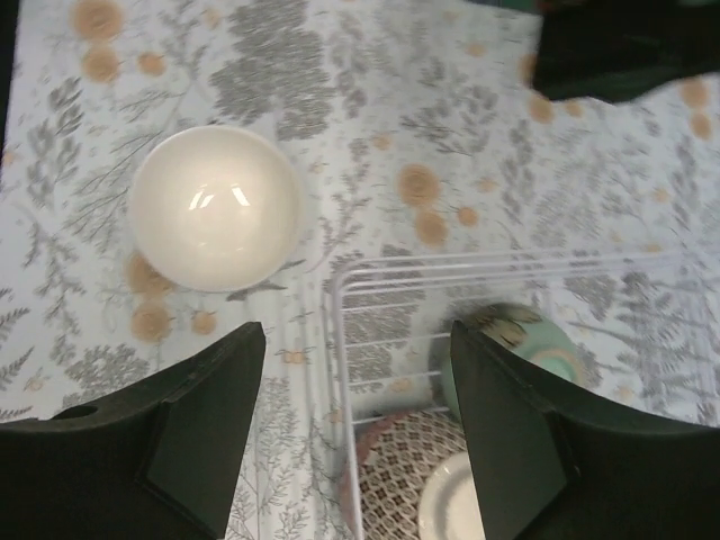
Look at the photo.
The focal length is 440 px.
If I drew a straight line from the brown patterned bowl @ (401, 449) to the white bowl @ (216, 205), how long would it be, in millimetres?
230 mm
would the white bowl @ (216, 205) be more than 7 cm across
Yes
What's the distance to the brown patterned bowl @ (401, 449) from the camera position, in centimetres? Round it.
31 cm
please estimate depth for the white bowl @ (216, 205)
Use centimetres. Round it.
35 cm
